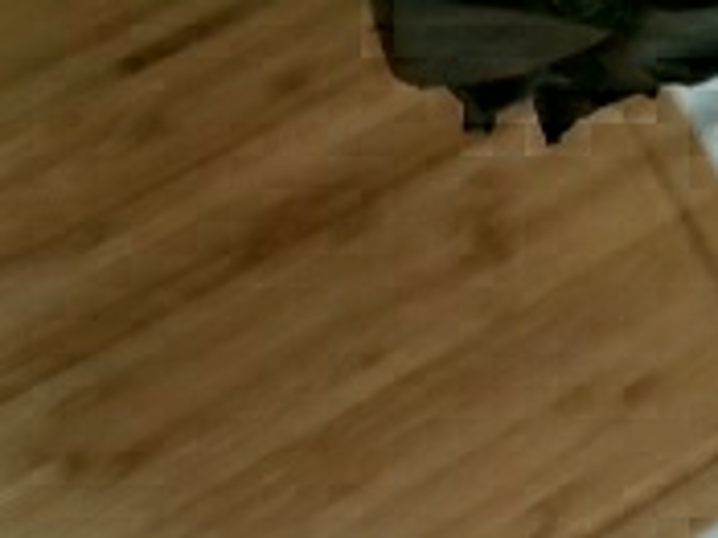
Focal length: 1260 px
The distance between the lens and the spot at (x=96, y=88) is 398 mm.
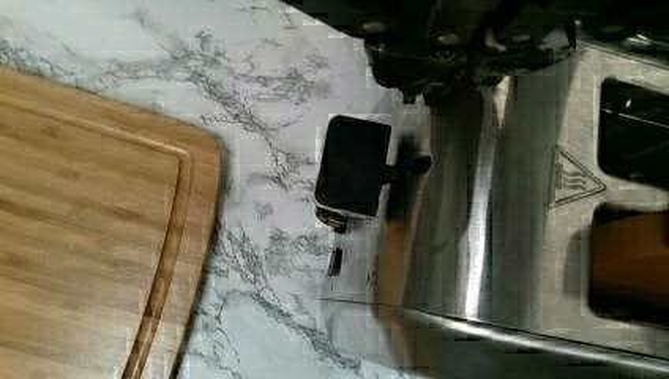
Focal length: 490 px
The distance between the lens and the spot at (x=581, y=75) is 184 mm.
